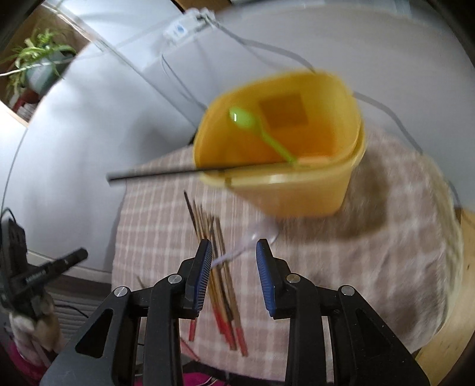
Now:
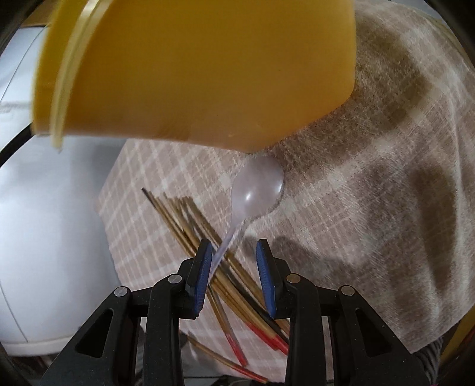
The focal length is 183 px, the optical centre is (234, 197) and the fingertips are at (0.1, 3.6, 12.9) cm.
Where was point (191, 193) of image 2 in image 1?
[220, 216]
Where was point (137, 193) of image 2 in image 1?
[177, 190]
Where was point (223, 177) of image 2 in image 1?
[245, 218]
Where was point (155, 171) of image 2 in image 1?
[201, 186]
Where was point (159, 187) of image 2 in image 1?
[198, 199]
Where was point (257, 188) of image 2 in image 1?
[261, 234]
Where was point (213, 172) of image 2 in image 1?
[241, 212]
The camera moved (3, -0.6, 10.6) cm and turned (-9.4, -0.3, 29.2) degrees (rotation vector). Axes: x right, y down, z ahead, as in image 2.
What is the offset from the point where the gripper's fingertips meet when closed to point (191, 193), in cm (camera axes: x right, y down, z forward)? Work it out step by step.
Same point in image 1: (220, 216)
Lens distortion: small
Corrected for the turn = (220, 216) rotated by (9.4, 0.3, -29.2) degrees = (225, 191)
Shift in x = 225 - 191 = 34 px
Pixels from centre = 225 - 234 = -9 px
Depth = (focal length * move right - pixels from centre * move ahead) / shift = (183 * 3 - (-9) * 10.6) / 34 = (549 - (-95.4)) / 34 = 644.4 / 34 = 19.0 cm
Right of the camera = (x - centre x) * depth / focal length = (191 - 234) * 19.0 / 183 = -4.5 cm
Down from the camera = (y - centre y) * depth / focal length = (193 - 197) * 19.0 / 183 = -0.4 cm
Offset = (right, down, depth) - fingertips = (-4.5, -0.4, 19.0) - (0.1, 3.6, 12.9) = (-4.6, -4.0, 6.1) cm
Between the fingers? no
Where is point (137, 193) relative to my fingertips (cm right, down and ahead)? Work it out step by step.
Same point in image 1: (177, 190)
Lens distortion: too large to triangulate
Estimated depth: about 25.5 cm
Right of the camera: about -15.1 cm
Down from the camera: about -0.6 cm
Offset = (right, down, depth) - fingertips = (-15.1, -0.6, 25.5) - (0.1, 3.6, 12.9) = (-15.2, -4.2, 12.6) cm
Between the fingers? no
